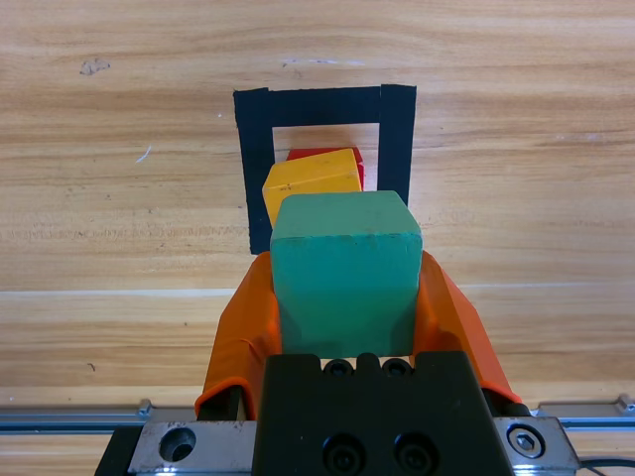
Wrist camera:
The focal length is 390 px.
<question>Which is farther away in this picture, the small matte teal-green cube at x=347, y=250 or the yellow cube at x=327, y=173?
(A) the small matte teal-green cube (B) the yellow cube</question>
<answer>(B)</answer>
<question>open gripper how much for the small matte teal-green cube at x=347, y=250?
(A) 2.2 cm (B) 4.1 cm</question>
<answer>(B)</answer>
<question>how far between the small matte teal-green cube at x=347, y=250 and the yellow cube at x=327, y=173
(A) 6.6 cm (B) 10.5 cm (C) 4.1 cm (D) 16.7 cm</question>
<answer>(A)</answer>
